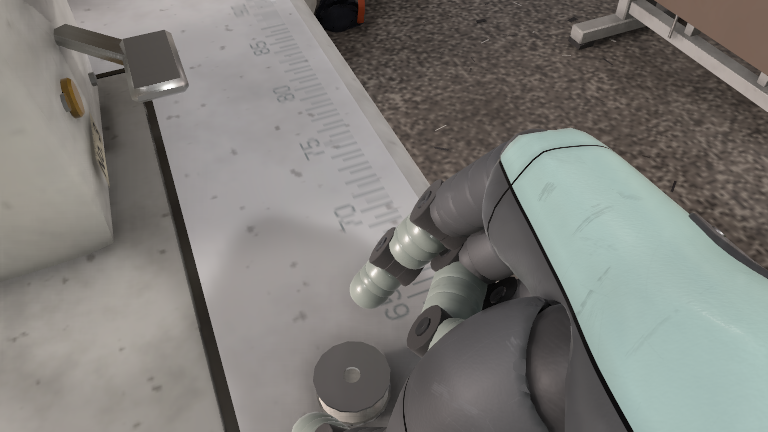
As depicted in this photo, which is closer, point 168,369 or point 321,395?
point 321,395

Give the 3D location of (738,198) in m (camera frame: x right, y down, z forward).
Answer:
(0.763, -0.038, 1.316)

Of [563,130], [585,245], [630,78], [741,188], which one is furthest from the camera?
[630,78]

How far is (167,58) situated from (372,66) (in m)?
1.512

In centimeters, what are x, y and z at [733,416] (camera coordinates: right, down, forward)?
(3.9, 2.2, 6.8)

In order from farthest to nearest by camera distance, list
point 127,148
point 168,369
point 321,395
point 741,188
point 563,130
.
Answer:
point 741,188 → point 127,148 → point 168,369 → point 321,395 → point 563,130

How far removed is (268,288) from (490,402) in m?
0.159

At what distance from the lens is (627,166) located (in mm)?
120

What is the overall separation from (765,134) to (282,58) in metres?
1.469

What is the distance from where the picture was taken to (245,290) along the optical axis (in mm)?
243

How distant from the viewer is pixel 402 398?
0.115m

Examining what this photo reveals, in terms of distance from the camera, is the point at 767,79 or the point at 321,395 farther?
the point at 767,79

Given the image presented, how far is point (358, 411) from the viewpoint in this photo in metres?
0.196

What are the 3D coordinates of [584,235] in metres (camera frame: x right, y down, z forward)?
(0.033, 0.003, 0.101)

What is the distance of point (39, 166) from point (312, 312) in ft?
0.363

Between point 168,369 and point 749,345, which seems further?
point 168,369

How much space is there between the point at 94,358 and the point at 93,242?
0.177 ft

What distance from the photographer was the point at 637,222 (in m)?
0.100

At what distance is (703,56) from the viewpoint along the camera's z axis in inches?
59.57

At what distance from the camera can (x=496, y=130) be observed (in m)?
1.492

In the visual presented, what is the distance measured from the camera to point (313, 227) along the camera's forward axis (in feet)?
0.870

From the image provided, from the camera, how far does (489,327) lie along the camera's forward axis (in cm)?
10.2

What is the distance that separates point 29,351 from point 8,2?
12.3cm
